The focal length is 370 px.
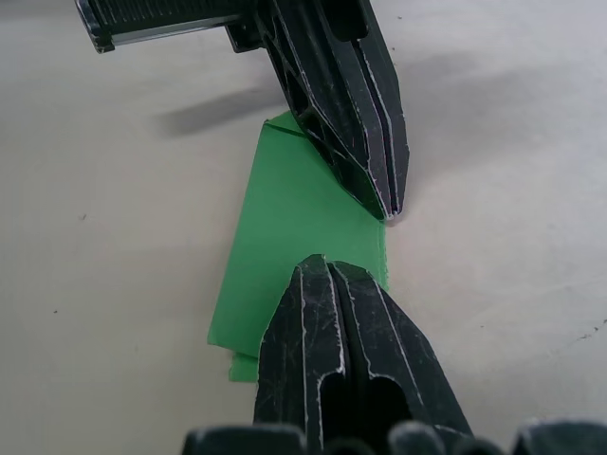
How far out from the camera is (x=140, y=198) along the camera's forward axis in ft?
0.403

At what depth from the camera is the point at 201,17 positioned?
0.381 feet

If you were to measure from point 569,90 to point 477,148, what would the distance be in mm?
55

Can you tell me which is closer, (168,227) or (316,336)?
(316,336)

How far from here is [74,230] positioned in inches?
4.55

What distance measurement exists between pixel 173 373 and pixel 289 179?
66 mm

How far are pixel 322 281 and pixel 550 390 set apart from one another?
0.065 metres

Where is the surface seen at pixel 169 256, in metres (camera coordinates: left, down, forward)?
(0.041, 0.010, 0.113)

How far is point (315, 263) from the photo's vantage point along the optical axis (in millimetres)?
98

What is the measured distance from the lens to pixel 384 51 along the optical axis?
11.3 centimetres

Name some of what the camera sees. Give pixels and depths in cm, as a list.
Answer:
- strip [285, 237]: 11.2 cm

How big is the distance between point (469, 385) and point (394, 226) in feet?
0.158

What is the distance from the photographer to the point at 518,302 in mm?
102

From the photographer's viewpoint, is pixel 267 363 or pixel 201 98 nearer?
pixel 267 363

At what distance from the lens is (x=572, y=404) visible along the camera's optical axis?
0.090m

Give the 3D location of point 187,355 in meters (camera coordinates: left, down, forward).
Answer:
(0.031, 0.035, 0.098)

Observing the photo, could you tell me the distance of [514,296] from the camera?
0.339ft
